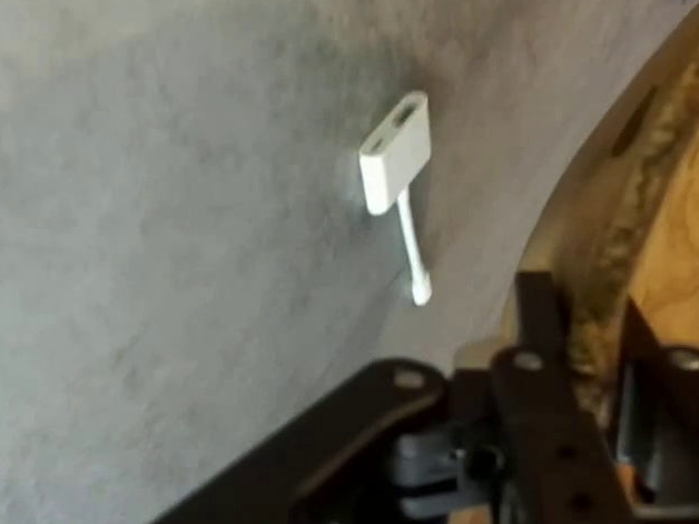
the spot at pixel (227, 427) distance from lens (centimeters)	28
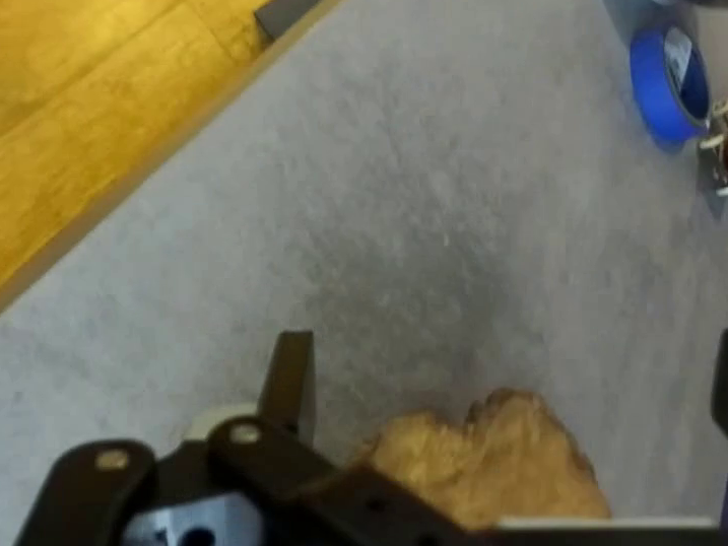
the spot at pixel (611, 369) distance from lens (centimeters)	46
